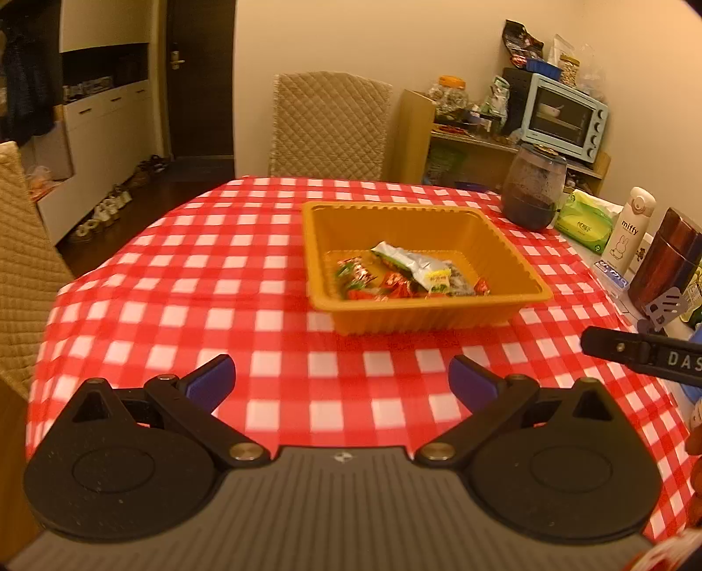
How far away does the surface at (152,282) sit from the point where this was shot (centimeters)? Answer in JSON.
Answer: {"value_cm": 37.1}
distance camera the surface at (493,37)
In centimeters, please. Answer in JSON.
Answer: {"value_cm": 106.9}
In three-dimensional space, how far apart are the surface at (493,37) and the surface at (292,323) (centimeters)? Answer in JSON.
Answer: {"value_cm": 153.4}
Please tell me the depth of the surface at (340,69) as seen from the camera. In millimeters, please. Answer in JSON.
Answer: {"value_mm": 1182}
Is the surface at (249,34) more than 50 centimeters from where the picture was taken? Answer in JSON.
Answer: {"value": true}
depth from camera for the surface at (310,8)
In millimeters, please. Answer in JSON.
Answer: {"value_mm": 1007}
